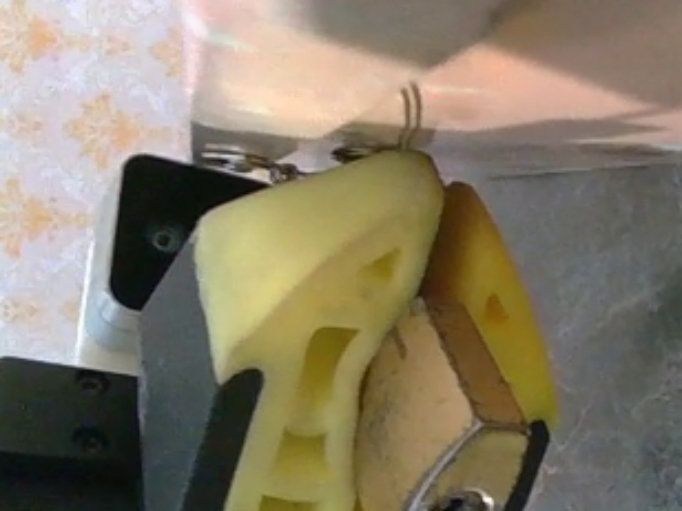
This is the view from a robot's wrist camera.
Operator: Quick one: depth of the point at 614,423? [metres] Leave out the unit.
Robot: 0.176
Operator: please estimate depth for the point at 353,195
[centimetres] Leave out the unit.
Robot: 12.5
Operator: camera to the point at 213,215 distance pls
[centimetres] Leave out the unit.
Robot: 13.8
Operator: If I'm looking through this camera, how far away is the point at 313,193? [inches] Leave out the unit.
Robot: 5.1
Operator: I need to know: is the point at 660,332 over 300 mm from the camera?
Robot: No
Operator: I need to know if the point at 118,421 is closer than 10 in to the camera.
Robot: Yes
